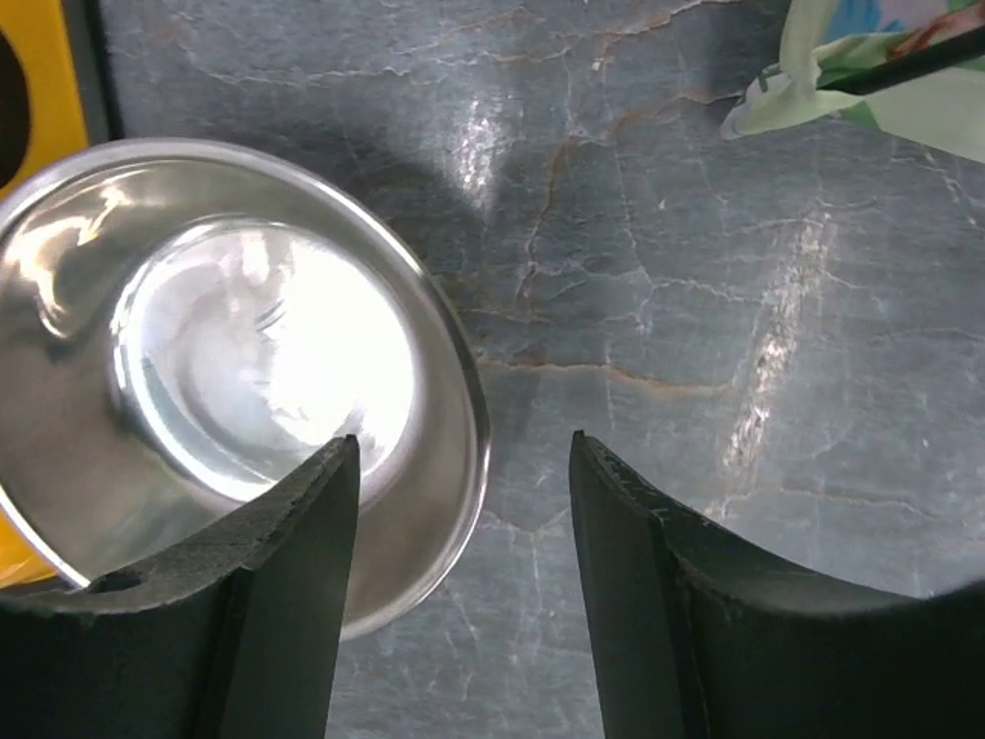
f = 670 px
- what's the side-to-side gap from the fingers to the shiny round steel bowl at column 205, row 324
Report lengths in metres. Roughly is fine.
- left 0.08m
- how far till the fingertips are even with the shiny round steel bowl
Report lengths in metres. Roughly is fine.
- about 0.06m
